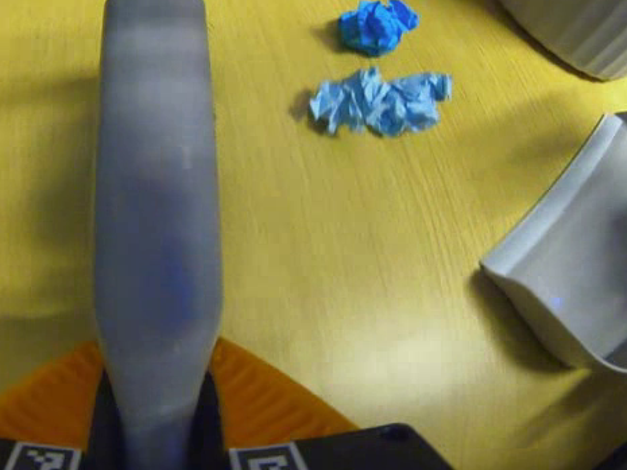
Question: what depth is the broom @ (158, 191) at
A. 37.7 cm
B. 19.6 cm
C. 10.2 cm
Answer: C

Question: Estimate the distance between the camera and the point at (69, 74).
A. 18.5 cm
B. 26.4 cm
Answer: A

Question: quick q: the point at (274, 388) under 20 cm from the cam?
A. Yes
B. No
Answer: A

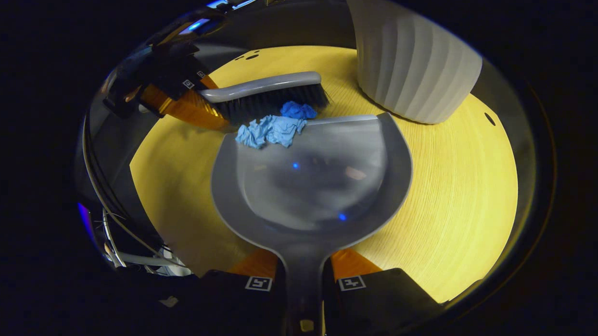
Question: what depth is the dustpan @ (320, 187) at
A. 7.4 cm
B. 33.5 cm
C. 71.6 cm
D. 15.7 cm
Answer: D

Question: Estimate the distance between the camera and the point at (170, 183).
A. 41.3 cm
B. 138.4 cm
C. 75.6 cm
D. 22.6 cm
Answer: D

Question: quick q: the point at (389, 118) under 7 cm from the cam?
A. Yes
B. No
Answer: B

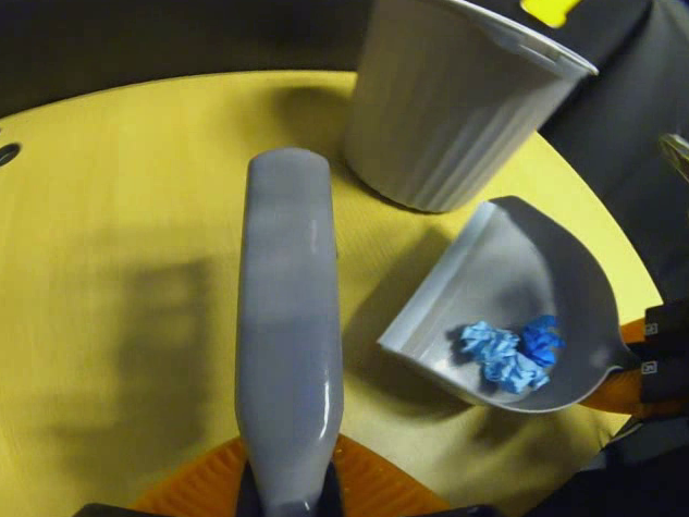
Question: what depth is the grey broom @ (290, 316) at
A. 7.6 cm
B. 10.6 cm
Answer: B

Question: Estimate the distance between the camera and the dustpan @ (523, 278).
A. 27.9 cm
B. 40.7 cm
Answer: A

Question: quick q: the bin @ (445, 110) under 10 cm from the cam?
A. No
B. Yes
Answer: A

